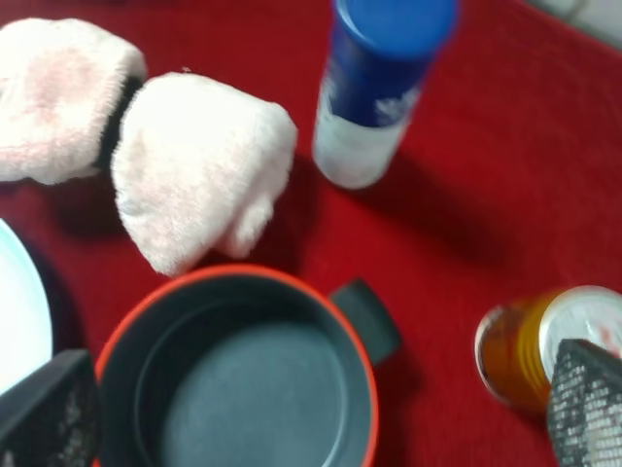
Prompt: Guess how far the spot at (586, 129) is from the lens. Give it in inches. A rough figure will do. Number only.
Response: 17

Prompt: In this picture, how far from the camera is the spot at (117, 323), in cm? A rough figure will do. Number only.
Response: 37

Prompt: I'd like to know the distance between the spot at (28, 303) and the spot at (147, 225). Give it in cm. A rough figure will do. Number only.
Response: 10

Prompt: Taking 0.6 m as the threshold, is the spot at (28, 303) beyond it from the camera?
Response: nope

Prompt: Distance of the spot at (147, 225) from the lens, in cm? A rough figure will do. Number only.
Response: 32

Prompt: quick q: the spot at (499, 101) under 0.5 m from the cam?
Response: yep

